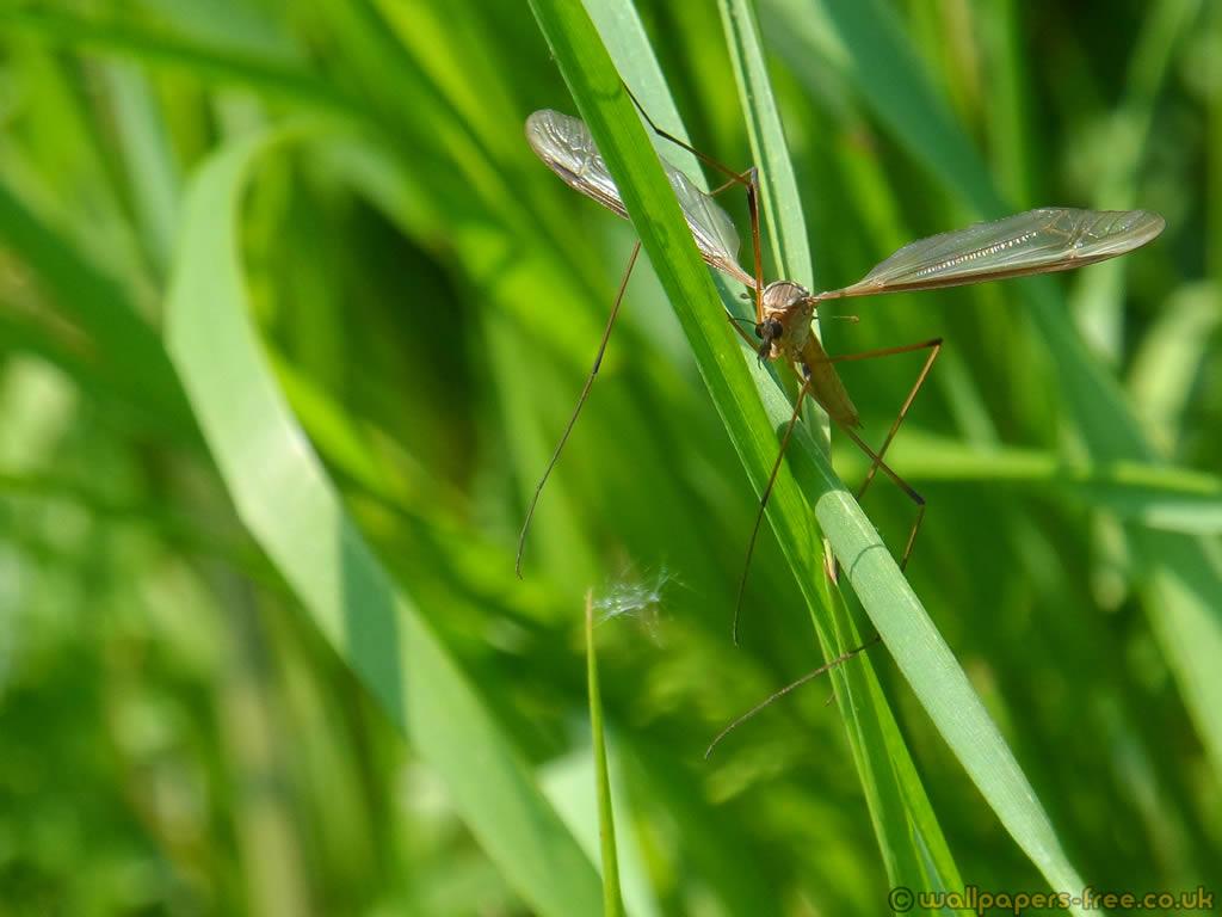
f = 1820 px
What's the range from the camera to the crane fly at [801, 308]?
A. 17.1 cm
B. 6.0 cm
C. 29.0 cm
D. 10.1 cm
D.
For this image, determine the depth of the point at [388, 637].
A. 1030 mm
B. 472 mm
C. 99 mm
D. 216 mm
C.
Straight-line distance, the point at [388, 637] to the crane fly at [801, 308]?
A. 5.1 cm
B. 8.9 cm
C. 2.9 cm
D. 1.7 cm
C.
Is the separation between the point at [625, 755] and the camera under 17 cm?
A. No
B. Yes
B.
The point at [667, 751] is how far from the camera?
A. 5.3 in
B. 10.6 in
A.
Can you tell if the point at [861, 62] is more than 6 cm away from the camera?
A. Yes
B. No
A.
